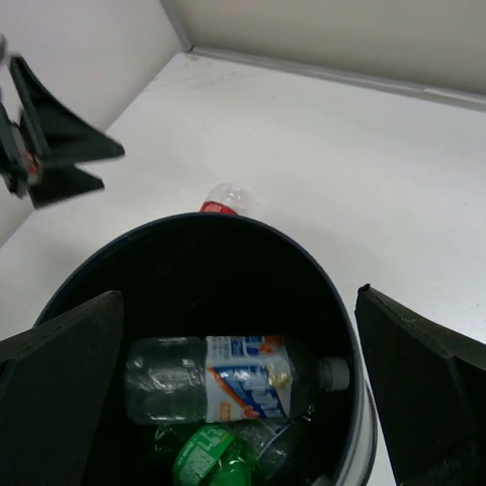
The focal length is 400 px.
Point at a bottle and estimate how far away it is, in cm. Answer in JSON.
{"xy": [218, 379], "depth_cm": 32.7}
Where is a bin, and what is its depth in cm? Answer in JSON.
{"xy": [197, 273], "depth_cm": 33.7}
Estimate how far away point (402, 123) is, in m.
0.603
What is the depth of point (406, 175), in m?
0.555
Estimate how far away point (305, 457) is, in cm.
32.7
